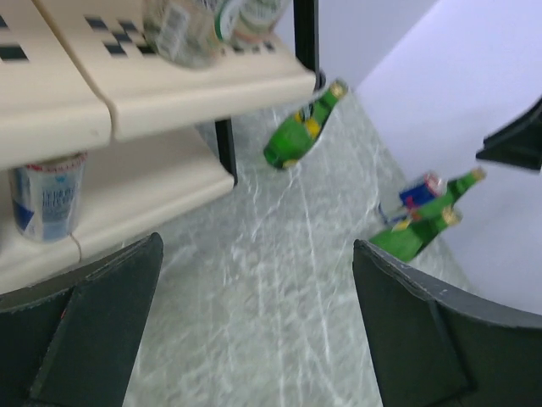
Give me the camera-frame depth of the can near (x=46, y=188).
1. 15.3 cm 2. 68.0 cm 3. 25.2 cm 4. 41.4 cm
3
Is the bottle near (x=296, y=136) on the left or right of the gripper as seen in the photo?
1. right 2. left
1
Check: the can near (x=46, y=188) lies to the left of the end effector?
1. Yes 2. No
1
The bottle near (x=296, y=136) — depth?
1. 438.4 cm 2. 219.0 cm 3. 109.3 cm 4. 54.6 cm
4
